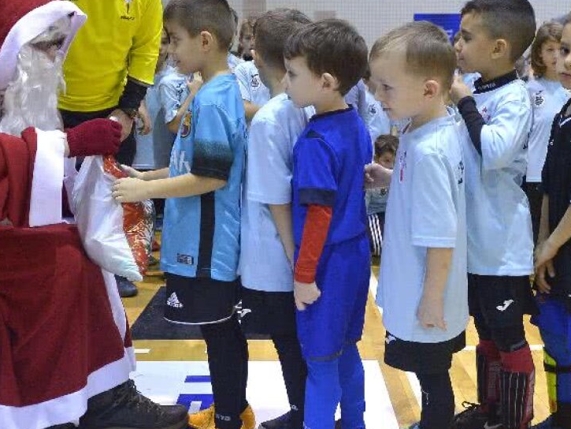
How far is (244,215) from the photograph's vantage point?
2385 millimetres

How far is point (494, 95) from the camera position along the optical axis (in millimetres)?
2353

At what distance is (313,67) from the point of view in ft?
7.28

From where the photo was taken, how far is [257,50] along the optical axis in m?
2.54

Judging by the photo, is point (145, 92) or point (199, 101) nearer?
point (199, 101)

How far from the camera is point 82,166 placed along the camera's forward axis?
2.51m

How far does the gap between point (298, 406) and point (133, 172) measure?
0.91 meters

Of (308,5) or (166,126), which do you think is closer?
(166,126)

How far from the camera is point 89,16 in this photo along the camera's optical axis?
3.33m

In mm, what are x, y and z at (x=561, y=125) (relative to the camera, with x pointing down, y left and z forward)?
(-256, -791, 2373)

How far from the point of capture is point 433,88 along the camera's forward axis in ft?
7.06

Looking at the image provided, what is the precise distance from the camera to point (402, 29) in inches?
86.6

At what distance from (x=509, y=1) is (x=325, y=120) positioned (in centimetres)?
65

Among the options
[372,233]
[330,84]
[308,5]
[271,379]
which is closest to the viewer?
[330,84]

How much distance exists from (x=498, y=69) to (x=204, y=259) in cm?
102

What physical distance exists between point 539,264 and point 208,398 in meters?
1.28

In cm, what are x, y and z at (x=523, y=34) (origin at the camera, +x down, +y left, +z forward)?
(-52, -68, 236)

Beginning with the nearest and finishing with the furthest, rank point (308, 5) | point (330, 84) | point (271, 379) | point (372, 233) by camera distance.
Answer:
point (330, 84), point (271, 379), point (372, 233), point (308, 5)

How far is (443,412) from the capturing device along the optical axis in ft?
7.30

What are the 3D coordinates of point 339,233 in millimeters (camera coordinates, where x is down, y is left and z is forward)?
(53, -149, 2252)

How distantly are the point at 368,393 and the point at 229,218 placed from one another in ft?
3.42

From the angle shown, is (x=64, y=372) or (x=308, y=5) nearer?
(x=64, y=372)

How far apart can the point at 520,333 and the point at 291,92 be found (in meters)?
0.98
